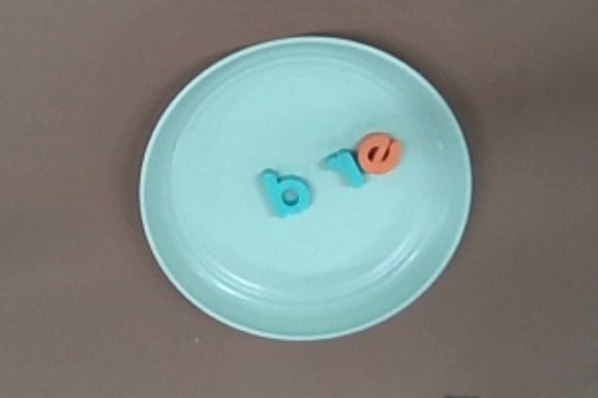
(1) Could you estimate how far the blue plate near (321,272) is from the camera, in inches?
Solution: around 19.6 in
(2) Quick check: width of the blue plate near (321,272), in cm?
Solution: around 19.6 cm
